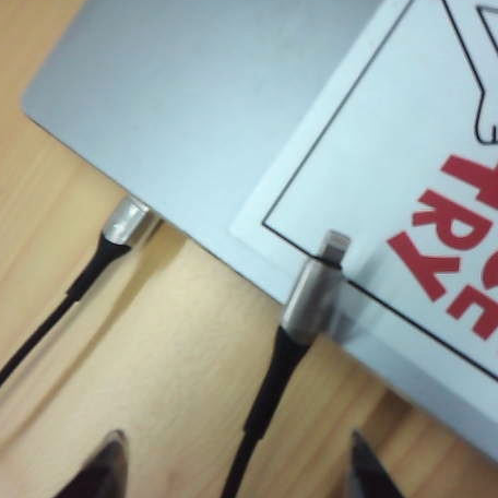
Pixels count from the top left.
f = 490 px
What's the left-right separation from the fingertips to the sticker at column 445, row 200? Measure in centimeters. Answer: right 4.7
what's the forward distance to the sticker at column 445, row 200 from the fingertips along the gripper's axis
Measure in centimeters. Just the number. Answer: 4.2
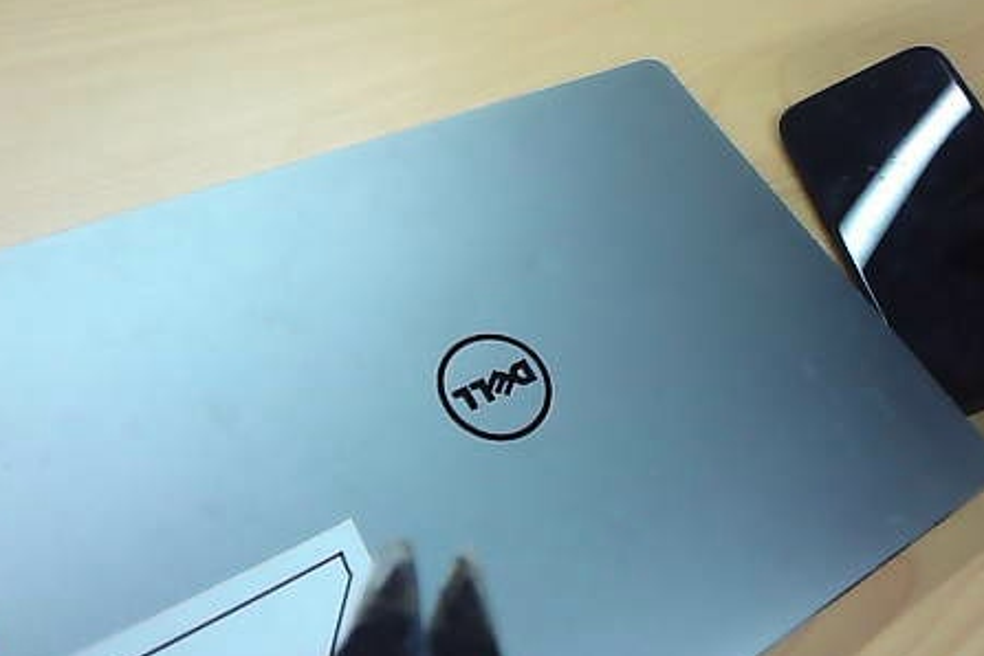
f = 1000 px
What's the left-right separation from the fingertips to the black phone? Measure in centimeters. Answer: right 18.6
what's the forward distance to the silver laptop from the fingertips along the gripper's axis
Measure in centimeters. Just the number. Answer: 20.6
